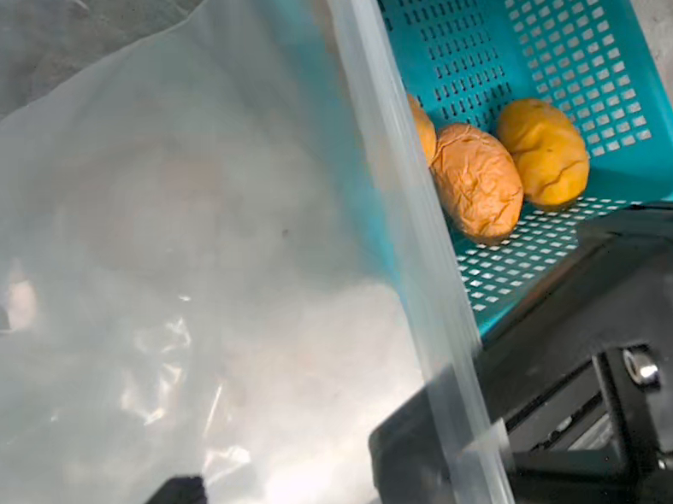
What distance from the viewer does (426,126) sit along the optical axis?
0.376m

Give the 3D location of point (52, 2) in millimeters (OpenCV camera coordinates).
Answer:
(-167, -141, 357)

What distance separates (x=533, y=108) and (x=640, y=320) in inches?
13.29

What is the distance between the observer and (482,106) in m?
0.455

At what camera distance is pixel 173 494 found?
9.5 centimetres

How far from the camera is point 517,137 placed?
415mm

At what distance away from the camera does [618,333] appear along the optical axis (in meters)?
0.115

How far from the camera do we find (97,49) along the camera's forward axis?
1.193ft

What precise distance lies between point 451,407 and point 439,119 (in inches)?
13.38

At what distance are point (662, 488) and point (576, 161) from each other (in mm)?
358

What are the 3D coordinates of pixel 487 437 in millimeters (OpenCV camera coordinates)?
(34, 37, 128)

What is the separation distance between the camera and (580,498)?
12.8 centimetres

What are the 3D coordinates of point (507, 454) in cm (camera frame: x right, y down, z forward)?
(4.0, 4.3, 13.5)

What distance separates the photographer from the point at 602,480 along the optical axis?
130 mm

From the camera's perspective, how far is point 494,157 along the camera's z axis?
1.281 feet
